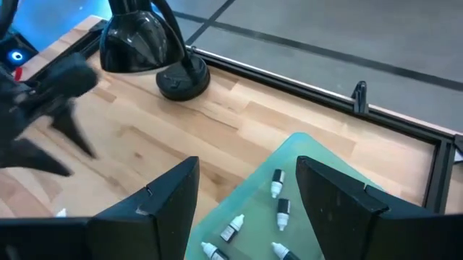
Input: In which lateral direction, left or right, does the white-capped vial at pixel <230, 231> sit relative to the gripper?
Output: Left.
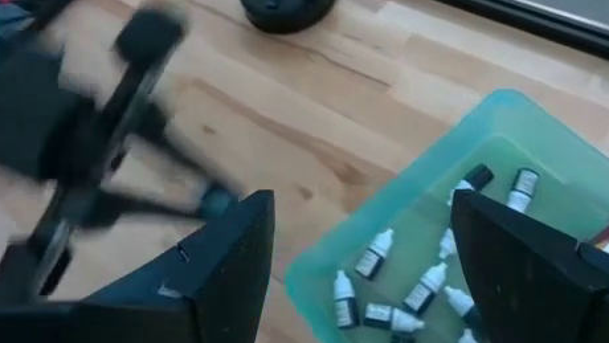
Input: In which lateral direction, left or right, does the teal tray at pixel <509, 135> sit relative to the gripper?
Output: Right.
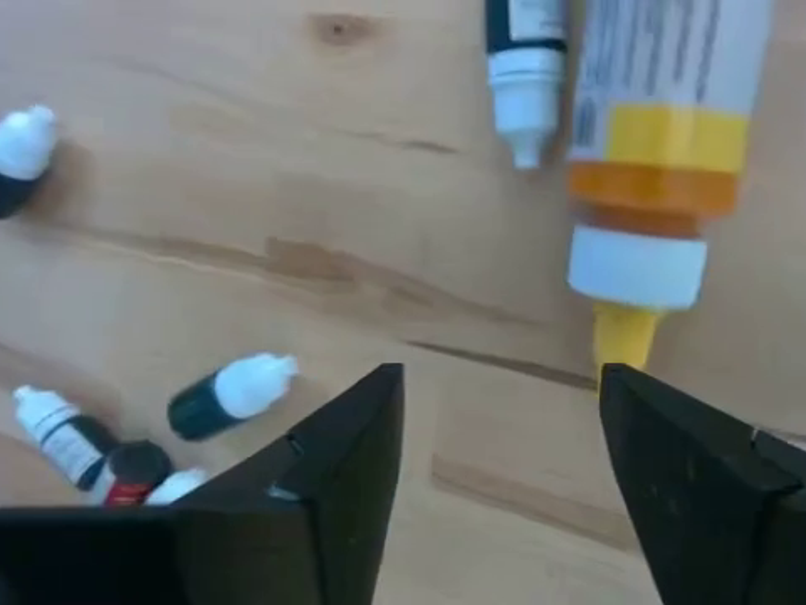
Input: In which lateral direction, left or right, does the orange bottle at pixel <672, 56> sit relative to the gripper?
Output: Right.
